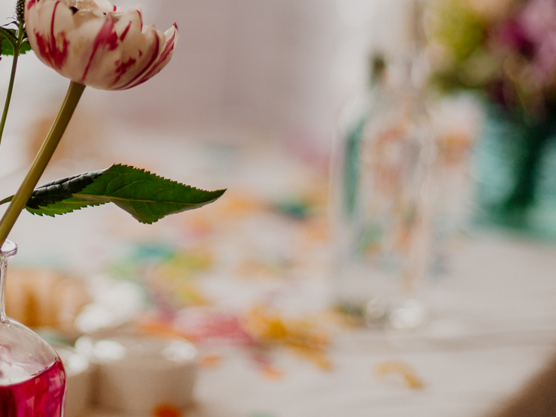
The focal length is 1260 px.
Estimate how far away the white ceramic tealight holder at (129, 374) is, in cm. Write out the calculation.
Endpoints: (76, 348), (197, 354)
True size ≈ 8.3 cm
Apparent size = √((197 − 76)² + (354 − 348)²) = 121 px
Depth = focal length × true size / apparent size = 1260 × 8.3 / 121 = 86.4 cm
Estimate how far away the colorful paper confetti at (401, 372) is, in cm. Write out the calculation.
Endpoints: (374, 367), (423, 386)
True size ≈ 4.0 cm
Apparent size = √((423 − 374)² + (386 − 367)²) = 53 px
Depth = focal length × true size / apparent size = 1260 × 4.0 / 53 = 95.1 cm
